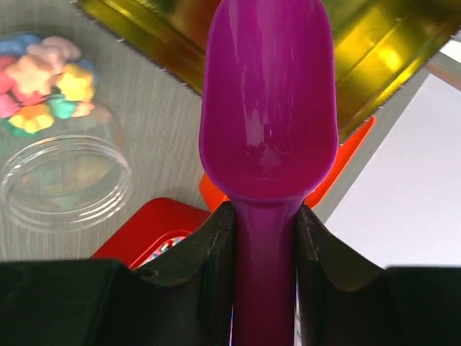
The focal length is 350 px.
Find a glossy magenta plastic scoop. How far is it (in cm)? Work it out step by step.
Position in the image: (268, 139)
Endpoints: (210, 178), (323, 178)
Size in pixels = 323 - 210 = 113 px
True size ~ 4.1 cm
Depth = focal length * true size / size in pixels = 350 * 4.1 / 113 = 12.7 cm
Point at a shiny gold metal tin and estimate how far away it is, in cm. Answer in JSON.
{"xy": [395, 4], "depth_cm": 25.8}
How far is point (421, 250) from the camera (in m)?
0.61
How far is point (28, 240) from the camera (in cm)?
36.2
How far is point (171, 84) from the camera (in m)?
0.32
